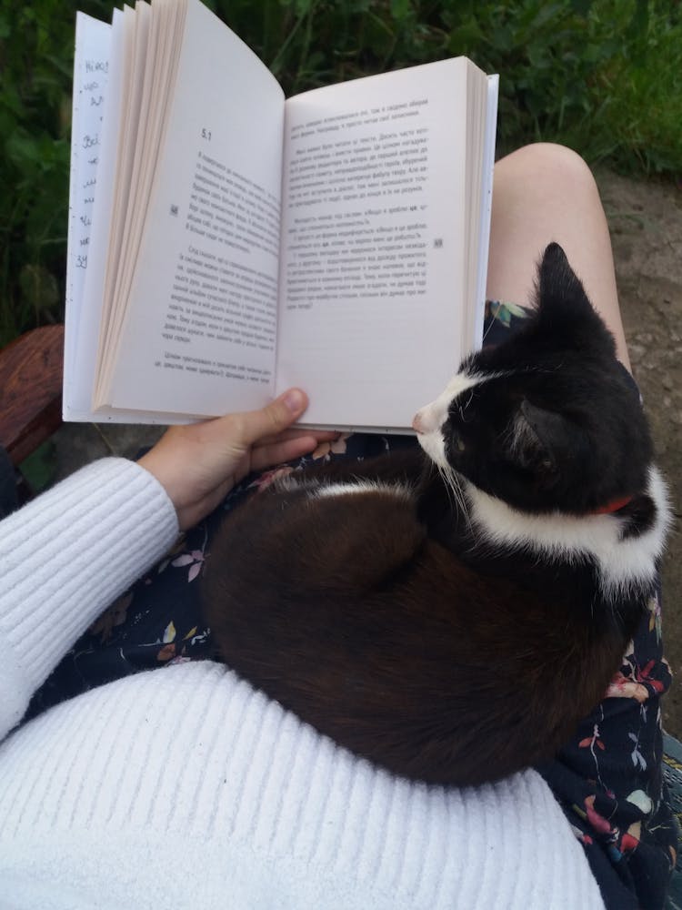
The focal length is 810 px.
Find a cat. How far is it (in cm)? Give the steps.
Location: (460, 561)
Edge pixels: (304, 717), (631, 382)
Size in the image = √((631 − 304)² + (717 − 382)²) = 468 px
Physical size ≈ 24.0 cm
Depth = focal length × physical size / size in the image = 810 × 24.0 / 468 = 41.5 cm
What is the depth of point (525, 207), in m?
0.56
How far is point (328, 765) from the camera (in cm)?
38.4
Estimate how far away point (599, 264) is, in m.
0.56
